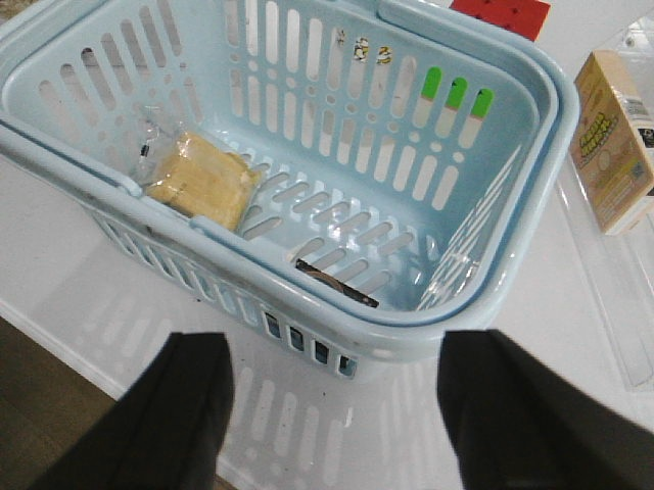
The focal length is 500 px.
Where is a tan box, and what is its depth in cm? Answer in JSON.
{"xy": [611, 148], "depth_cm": 44.7}
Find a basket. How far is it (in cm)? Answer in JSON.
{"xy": [407, 127], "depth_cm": 39.2}
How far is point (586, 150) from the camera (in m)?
0.485
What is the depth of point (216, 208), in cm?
40.1
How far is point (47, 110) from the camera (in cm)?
32.4
